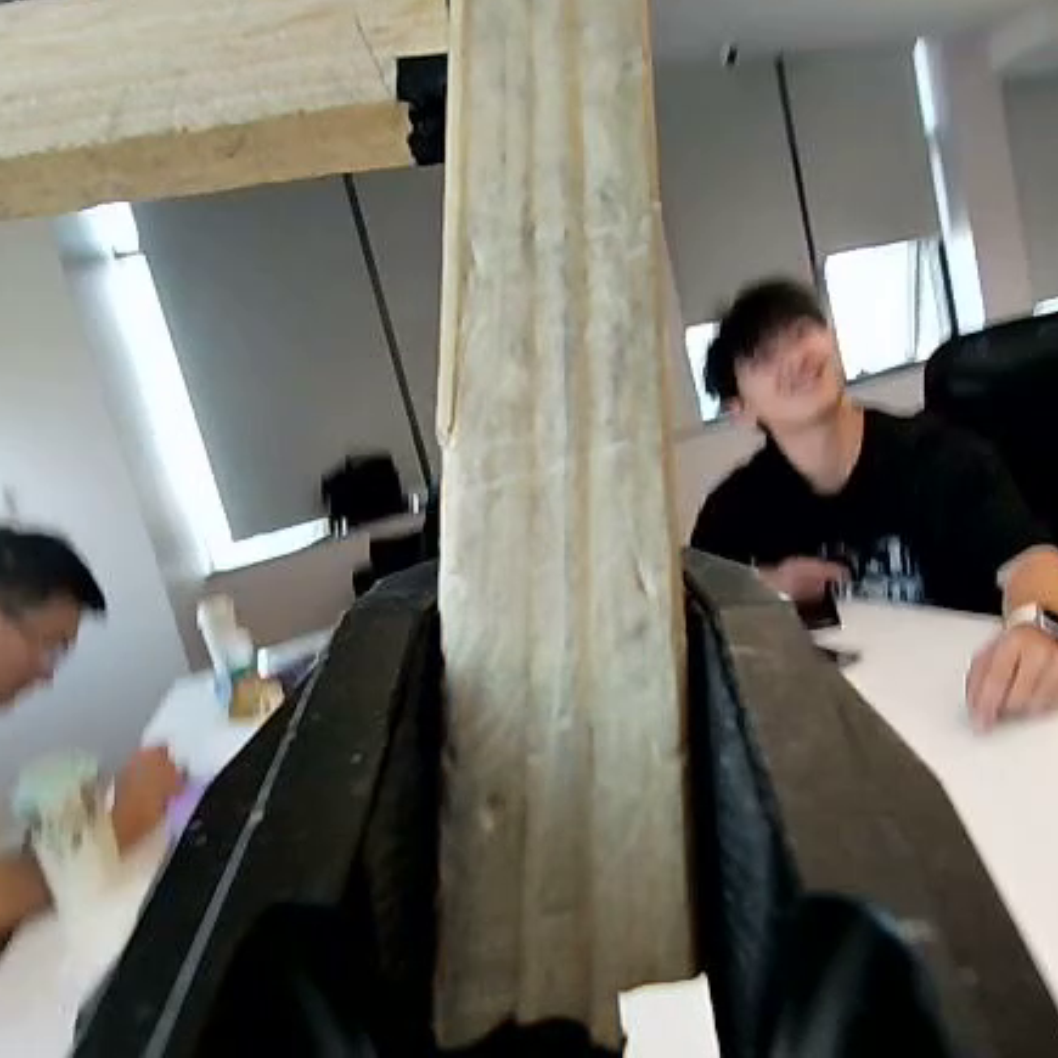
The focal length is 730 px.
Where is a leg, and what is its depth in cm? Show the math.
Position in the image: (563, 502)
Edges: (443, 466), (672, 466)
Size in pixels = 672 - 443 = 229 px
Physical size ≈ 2.4 cm
Depth = focal length · physical size / size in pixels = 730 · 2.4 / 229 = 7.7 cm
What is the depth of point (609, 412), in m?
0.077
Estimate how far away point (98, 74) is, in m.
0.106
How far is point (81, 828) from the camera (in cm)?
75.4
